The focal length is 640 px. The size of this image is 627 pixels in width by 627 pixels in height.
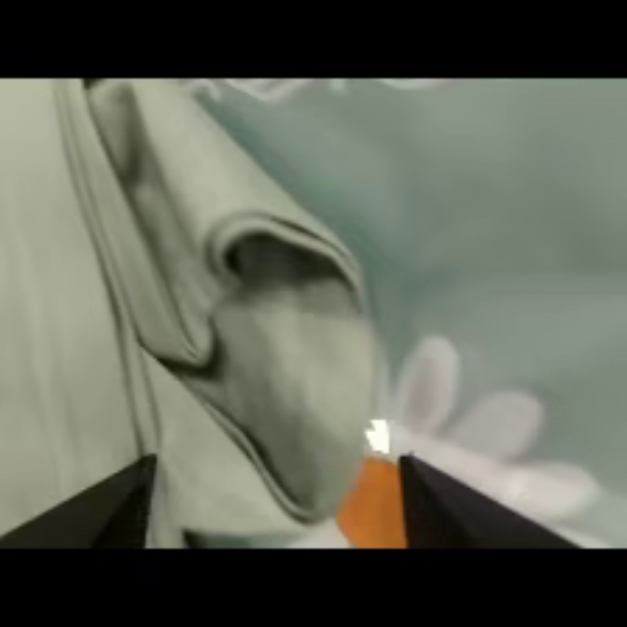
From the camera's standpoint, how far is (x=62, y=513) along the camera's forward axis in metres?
0.147

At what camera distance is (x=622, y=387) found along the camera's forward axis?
0.137 meters

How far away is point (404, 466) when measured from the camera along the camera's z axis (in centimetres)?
18.9

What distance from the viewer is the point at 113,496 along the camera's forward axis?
0.523 ft

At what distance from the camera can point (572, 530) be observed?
0.159 m

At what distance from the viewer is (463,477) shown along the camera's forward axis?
0.172 m

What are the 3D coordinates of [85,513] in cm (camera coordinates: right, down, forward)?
(-4.3, 3.8, 14.8)

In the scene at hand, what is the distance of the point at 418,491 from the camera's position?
0.176m

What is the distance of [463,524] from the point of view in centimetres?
14.8

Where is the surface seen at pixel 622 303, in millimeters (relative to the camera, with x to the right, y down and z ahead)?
(71, -9, 130)

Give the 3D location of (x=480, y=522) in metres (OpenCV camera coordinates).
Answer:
(0.047, 0.039, 0.146)

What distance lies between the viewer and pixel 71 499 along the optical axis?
156 millimetres
